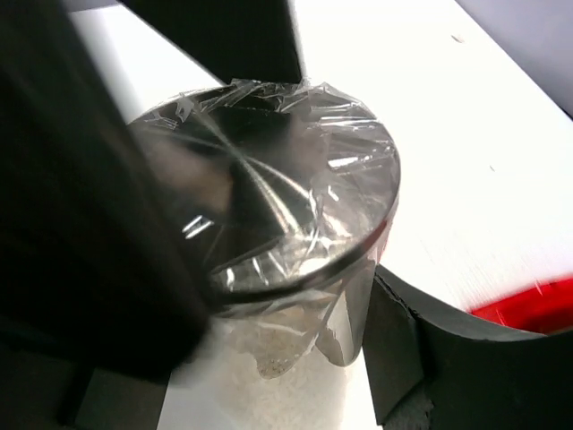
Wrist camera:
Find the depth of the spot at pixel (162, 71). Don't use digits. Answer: fifty-two centimetres
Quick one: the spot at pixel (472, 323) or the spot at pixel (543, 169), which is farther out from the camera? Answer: the spot at pixel (543, 169)
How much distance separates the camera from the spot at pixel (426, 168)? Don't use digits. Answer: forty-five centimetres
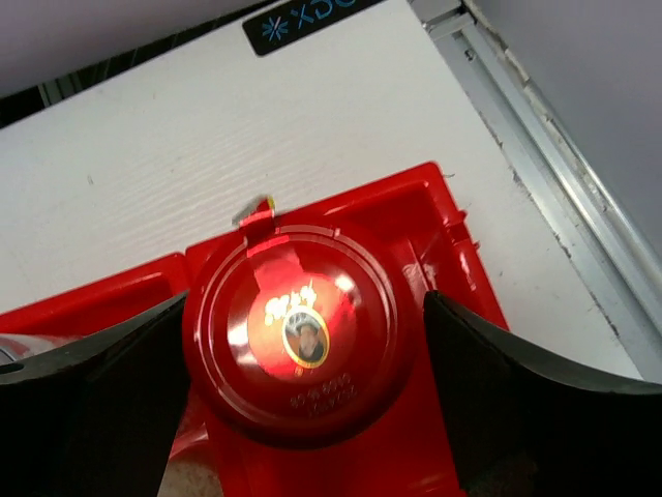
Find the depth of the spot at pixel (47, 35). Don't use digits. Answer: twenty-eight centimetres
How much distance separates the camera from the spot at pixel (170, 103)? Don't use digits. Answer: twenty-eight centimetres
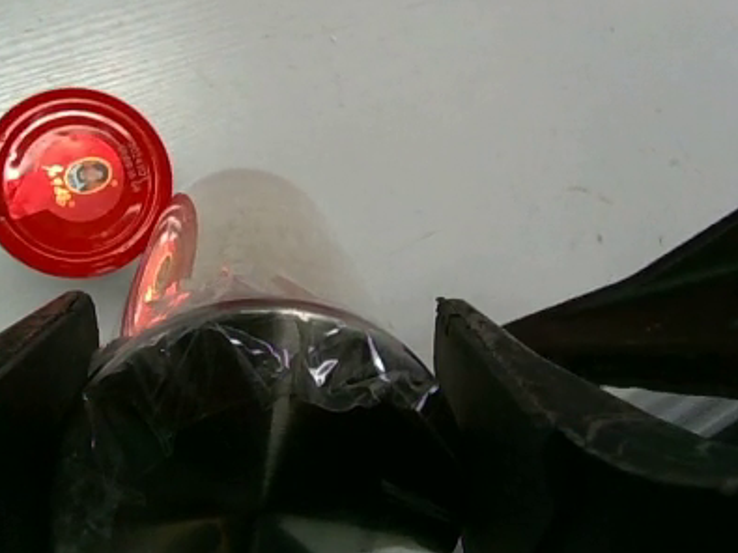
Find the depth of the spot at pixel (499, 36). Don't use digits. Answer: forty-six centimetres
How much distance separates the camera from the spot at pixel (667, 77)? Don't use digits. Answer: fifty-two centimetres
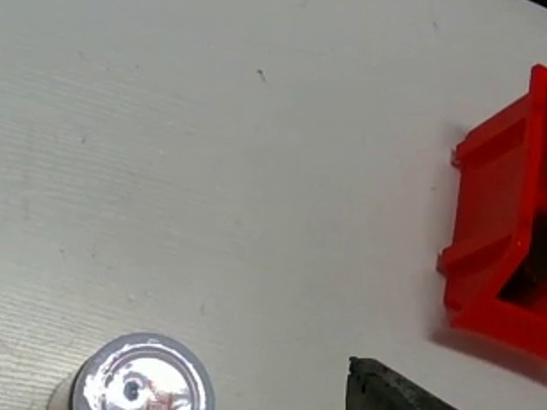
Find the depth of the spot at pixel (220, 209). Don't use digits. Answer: forty-five centimetres
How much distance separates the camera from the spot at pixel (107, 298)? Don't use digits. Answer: thirty-nine centimetres
